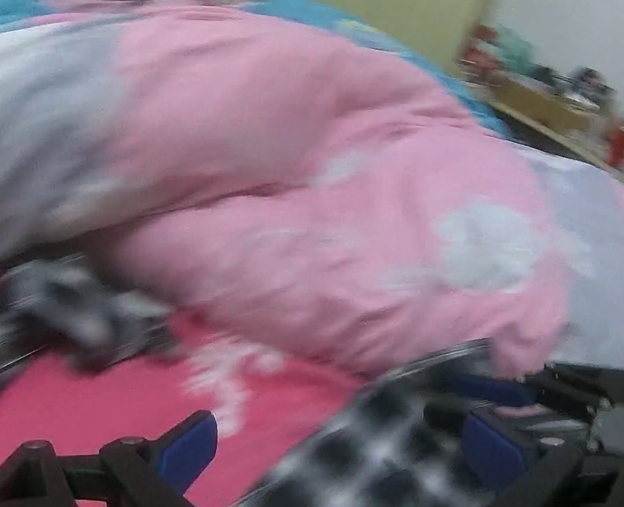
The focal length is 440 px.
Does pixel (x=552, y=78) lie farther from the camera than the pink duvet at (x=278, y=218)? yes
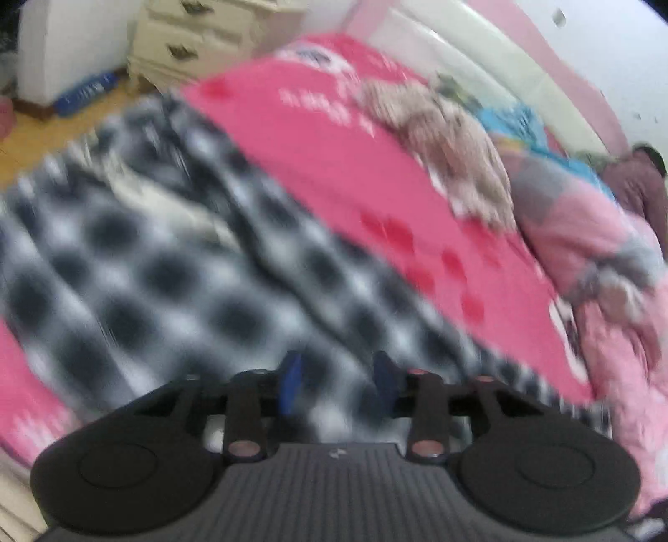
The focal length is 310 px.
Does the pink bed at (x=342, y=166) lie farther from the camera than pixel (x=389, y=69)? no
